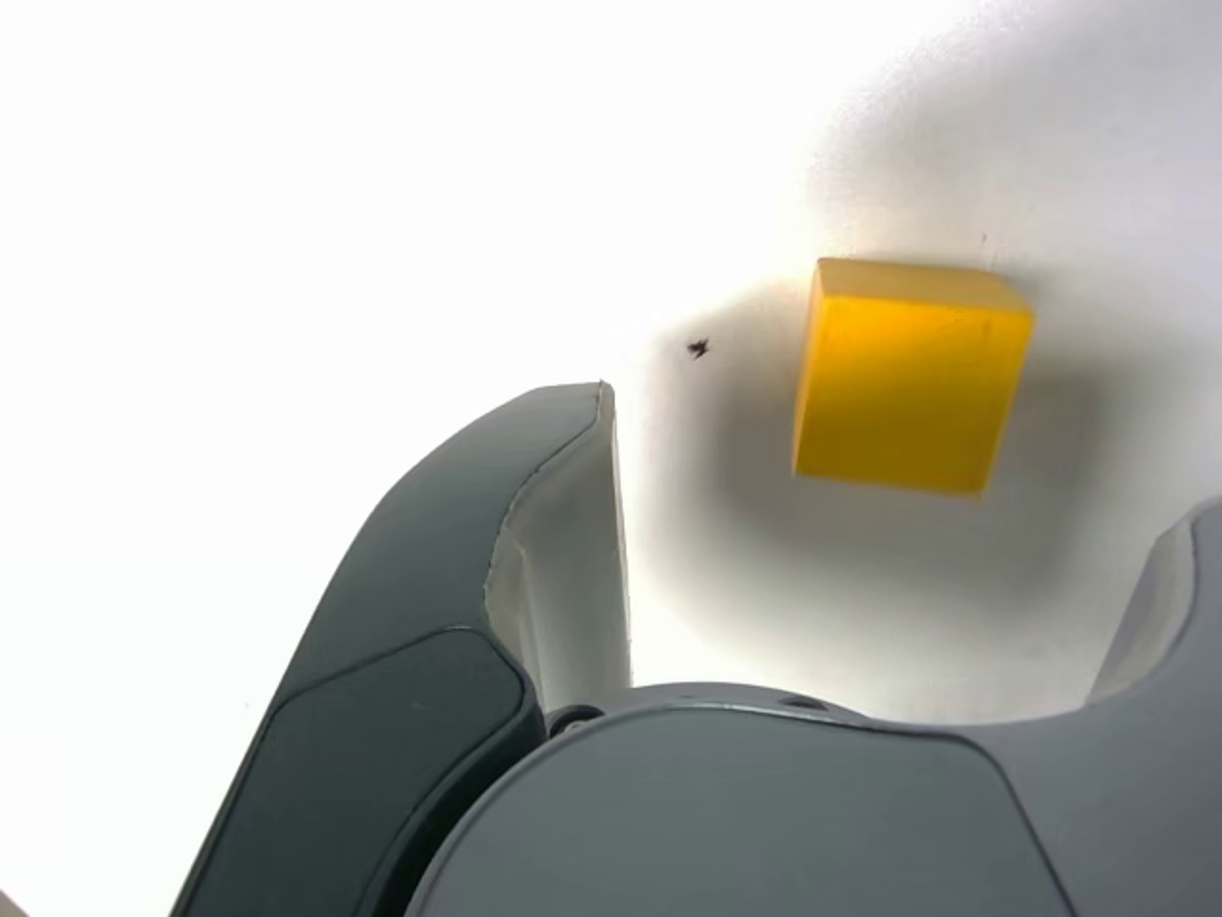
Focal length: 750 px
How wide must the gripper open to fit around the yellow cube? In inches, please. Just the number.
1.6
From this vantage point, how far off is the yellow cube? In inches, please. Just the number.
5.8
